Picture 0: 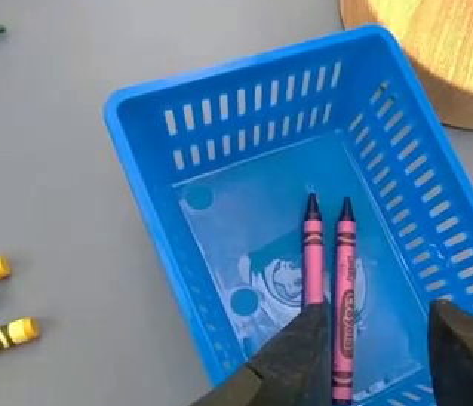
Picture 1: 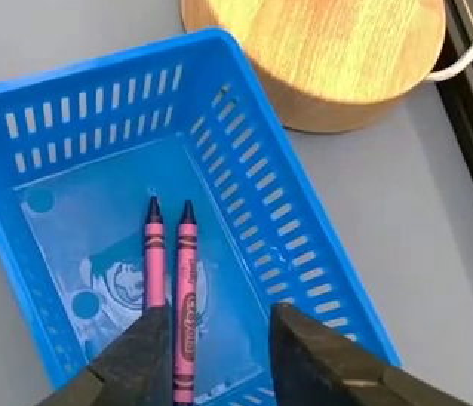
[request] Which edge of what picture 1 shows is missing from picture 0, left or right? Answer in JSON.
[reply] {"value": "right"}
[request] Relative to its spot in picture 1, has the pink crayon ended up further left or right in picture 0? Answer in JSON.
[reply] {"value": "right"}
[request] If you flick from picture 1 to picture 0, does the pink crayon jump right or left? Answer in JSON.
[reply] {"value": "right"}
